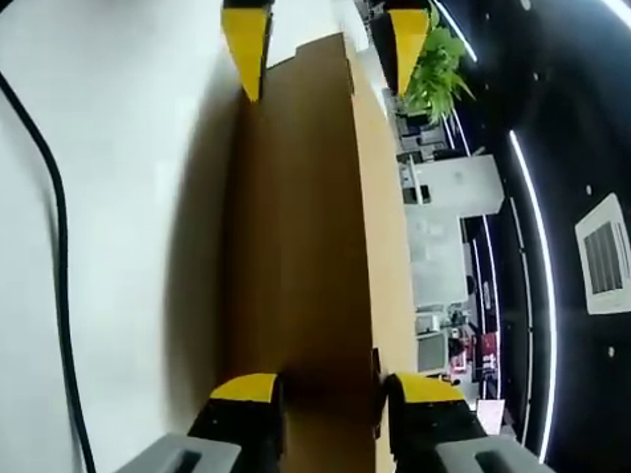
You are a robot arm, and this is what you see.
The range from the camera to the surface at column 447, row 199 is 160.0 inches.
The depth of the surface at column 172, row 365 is 4.8 inches.
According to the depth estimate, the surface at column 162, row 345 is 4.7 inches from the camera.
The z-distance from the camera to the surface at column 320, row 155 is 5.5 inches.
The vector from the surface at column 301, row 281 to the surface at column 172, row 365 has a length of 3.3 inches.
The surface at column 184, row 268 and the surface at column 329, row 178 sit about 3.7 inches from each other.
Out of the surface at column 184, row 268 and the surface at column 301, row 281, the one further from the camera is the surface at column 184, row 268.
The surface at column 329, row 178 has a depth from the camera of 5.2 inches.
